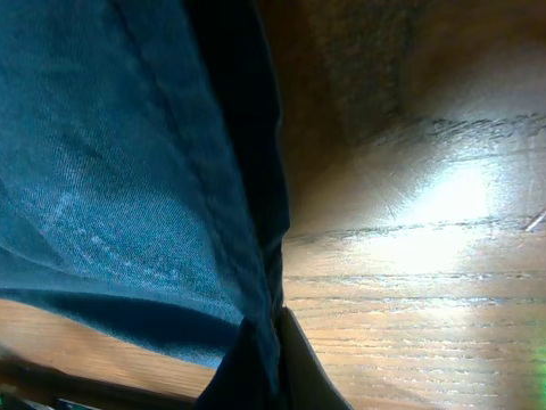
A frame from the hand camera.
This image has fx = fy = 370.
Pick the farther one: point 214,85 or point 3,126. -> Point 3,126
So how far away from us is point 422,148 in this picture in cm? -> Approximately 8 cm
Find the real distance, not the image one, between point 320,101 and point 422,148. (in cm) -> Approximately 2 cm
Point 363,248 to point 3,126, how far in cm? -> Approximately 11 cm
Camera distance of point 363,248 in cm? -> Approximately 10 cm
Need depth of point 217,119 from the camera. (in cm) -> Approximately 8 cm
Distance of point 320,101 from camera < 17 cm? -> Yes
